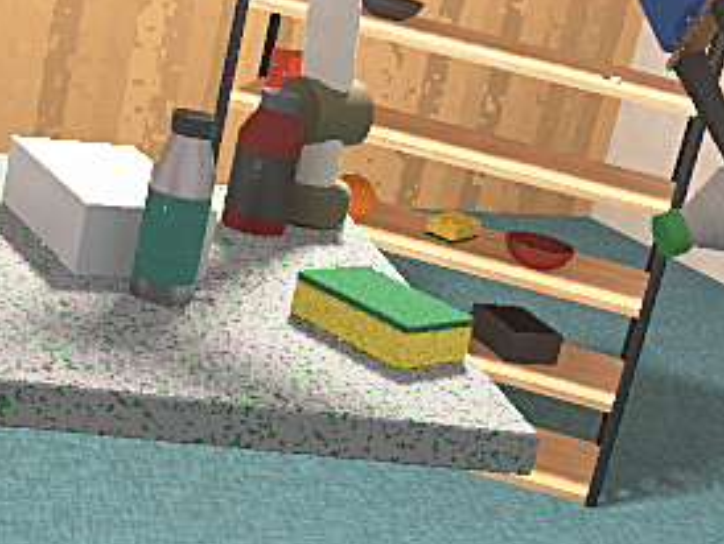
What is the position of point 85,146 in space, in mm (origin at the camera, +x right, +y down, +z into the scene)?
(-216, -98, 1312)

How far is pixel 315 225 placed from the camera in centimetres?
142.7

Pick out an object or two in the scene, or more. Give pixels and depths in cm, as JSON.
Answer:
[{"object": "bottle", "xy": [175, 212], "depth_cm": 113.5}, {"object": "box", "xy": [85, 202], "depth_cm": 116.3}]

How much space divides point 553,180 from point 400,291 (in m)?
1.65

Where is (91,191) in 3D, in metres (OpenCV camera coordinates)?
(-0.193, -0.057, 1.191)

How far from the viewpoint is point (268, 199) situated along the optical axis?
4.481 feet

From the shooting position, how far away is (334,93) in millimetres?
1409

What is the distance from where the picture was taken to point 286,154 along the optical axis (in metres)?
1.36

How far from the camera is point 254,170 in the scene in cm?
135.8

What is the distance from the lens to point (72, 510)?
2472 mm

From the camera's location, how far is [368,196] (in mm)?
2956

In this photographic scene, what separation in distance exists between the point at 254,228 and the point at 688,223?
410 mm

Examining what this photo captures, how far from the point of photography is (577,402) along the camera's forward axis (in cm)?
289.6
